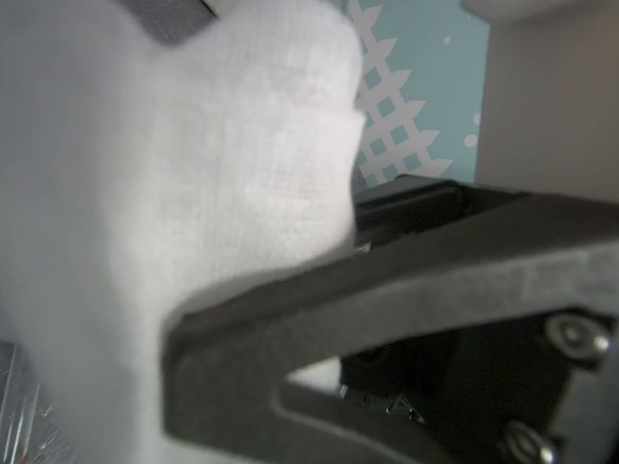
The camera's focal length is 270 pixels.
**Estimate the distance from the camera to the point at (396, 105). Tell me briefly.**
55.2 cm from the camera.

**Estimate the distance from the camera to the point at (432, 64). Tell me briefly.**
49.8 cm from the camera.

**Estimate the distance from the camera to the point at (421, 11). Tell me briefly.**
47.5 cm from the camera.

